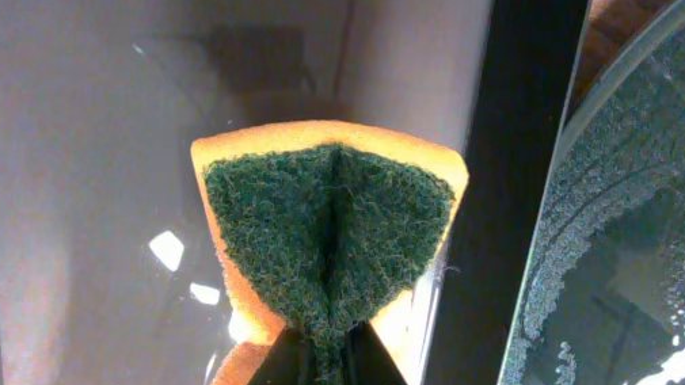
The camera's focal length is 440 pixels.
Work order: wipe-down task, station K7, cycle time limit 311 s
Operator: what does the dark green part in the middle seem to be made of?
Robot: Rough, fibrous scouring pad material
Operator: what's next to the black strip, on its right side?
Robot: A dark, round-edged object with whitish residue on it is to the right of the black strip.
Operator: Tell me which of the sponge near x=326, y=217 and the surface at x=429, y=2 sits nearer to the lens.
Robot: Closer: the sponge near x=326, y=217
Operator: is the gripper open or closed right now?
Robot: It looks closed, with the dark fingers pinching something at the bottom of the frame.
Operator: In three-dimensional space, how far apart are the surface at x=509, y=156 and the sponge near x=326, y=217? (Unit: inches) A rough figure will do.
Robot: ~3 inches
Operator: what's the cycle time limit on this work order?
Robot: The cycle time limit is 311 s.
